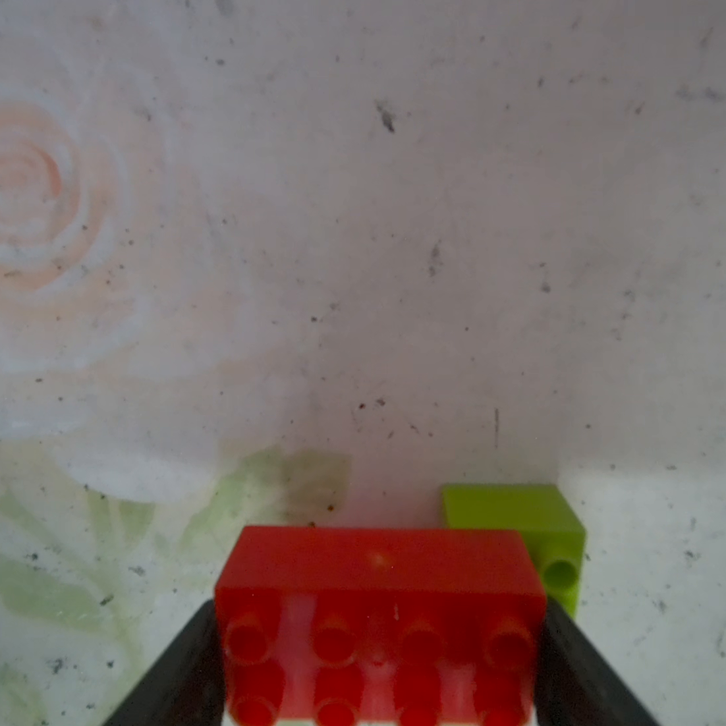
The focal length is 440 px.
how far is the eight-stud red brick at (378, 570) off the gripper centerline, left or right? About 0.1 cm to the left.
